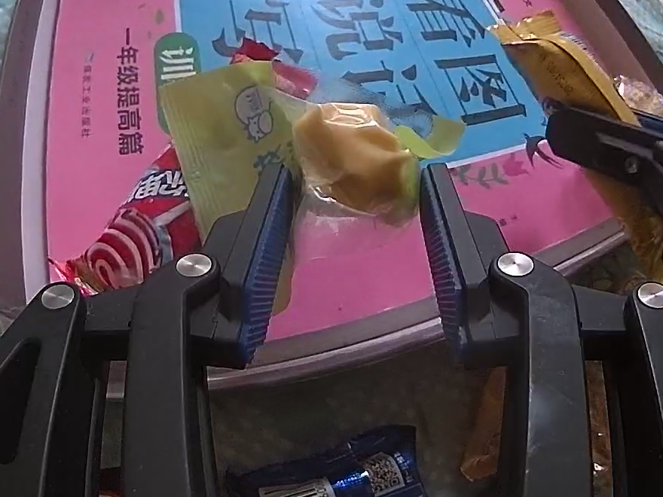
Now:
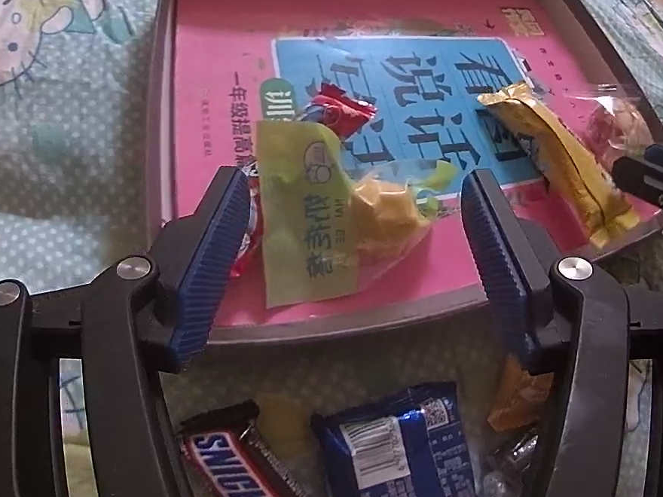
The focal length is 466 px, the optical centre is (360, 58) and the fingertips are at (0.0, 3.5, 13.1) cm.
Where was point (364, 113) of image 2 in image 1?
[286, 70]
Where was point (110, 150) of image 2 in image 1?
out of view
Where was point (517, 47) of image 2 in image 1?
out of view
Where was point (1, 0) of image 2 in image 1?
out of view
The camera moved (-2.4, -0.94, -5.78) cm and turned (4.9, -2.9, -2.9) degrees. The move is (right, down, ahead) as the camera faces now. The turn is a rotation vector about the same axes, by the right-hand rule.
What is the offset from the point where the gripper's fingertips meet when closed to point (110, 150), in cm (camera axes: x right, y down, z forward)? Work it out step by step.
Match in image 1: out of view, so can't triangulate
Estimated depth ≈ 19.8 cm
Right of the camera ≈ -12.0 cm
Down from the camera ≈ 4.5 cm
From the fingertips = (right, down, depth) − fingertips = (-12.0, 4.5, 19.8) − (0.0, 3.5, 13.1) = (-12.0, 1.0, 6.7) cm
Would the fingertips close on that exact spot? no
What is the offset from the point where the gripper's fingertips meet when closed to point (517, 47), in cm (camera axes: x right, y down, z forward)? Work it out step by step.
Match in image 1: out of view, so can't triangulate
Estimated depth ≈ 32.6 cm
Right of the camera ≈ 11.4 cm
Down from the camera ≈ -0.7 cm
From the fingertips = (right, down, depth) − fingertips = (11.4, -0.7, 32.6) − (0.0, 3.5, 13.1) = (11.4, -4.2, 19.5) cm
Would the fingertips close on that exact spot? no
